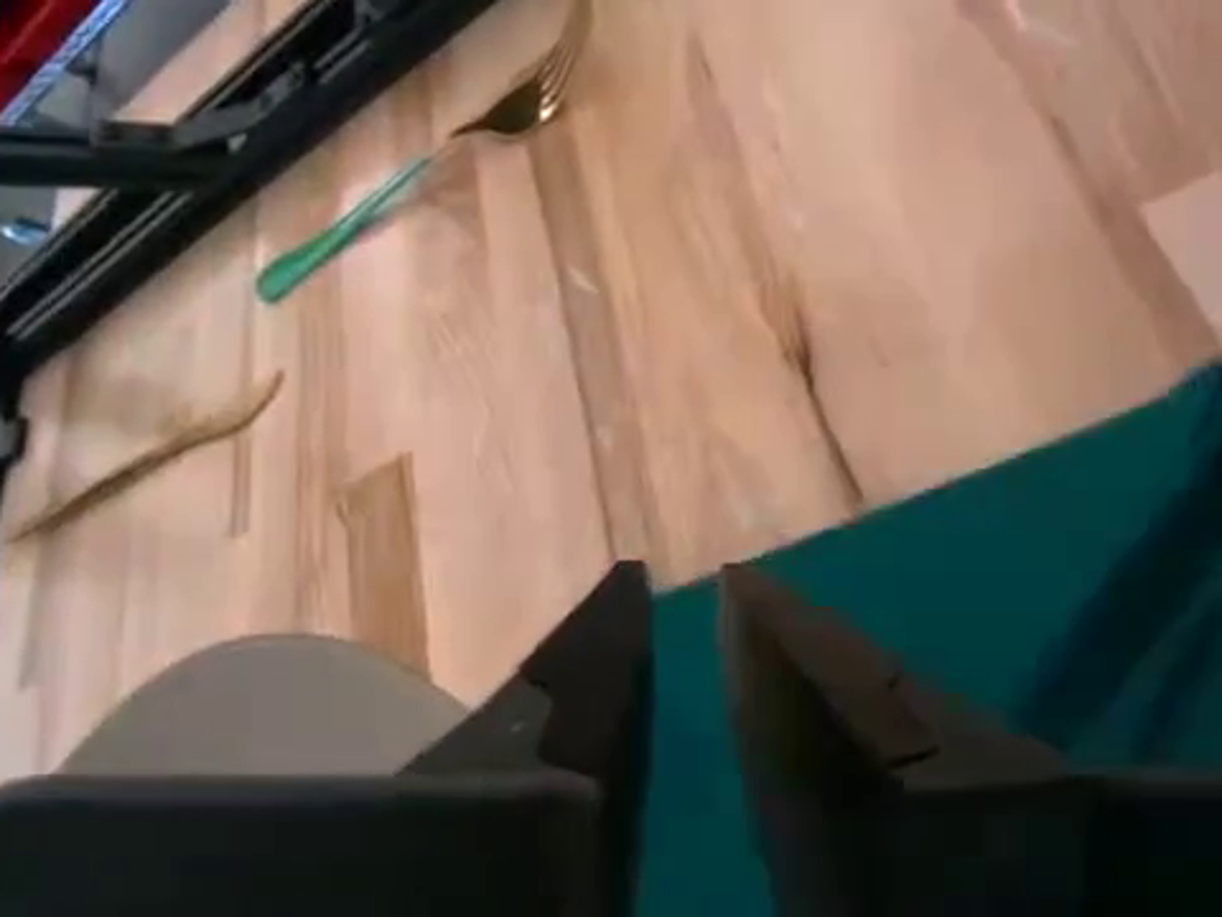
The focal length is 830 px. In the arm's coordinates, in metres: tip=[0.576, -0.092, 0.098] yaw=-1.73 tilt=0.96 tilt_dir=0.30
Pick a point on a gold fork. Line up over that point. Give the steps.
Gold fork: pixel (530, 103)
Spot straight below the gripper: (883, 705)
Error right in the image ≈ -0.098 m
Error up in the image ≈ 0.229 m
Image right, in the arm's axes = (cos(yaw), sin(yaw)) = (cos(-1.73), sin(-1.73)) = (-0.159, -0.987)
Image up, in the arm's axes = (-sin(yaw), cos(yaw)) = (0.987, -0.159)
Move = error right * image right + error up * image up = -0.098 * (-0.159, -0.987) + 0.229 * (0.987, -0.159) = (0.242, 0.060) m
Target = tip + move = (0.576, -0.092) + (0.242, 0.060) = (0.818, -0.032) m
Distance to move = sqrt(0.242^2 + 0.060^2) = 0.249 m
Lined up to begin with (within 0.02 m)? 0.249 >= 0.02, so no
